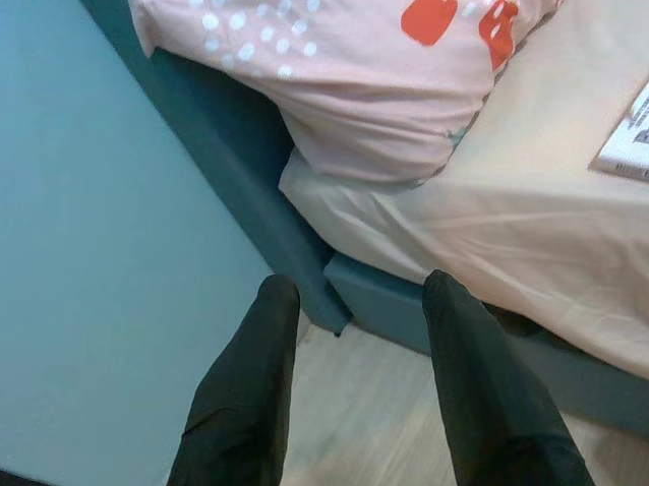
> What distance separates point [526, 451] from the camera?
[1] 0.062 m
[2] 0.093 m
[1] 0.062 m
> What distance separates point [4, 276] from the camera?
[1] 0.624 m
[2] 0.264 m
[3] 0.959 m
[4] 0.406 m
[4] 0.406 m
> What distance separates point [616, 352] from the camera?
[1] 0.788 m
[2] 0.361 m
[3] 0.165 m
[2] 0.361 m
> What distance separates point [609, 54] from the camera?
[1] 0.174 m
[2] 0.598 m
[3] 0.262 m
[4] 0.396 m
[4] 0.396 m
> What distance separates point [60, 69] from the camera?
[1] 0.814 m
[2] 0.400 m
[2] 0.400 m
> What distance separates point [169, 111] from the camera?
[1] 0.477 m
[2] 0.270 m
[1] 0.477 m
